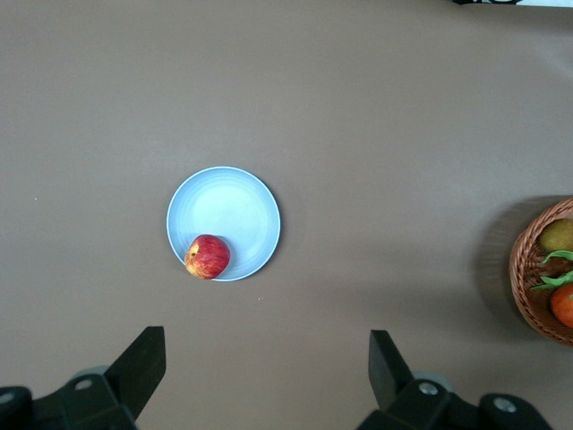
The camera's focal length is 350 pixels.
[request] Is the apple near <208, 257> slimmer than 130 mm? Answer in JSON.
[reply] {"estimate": true}
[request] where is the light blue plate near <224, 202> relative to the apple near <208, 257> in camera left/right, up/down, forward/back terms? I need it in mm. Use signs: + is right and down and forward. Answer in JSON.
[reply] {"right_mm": 18, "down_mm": -93, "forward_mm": 48}
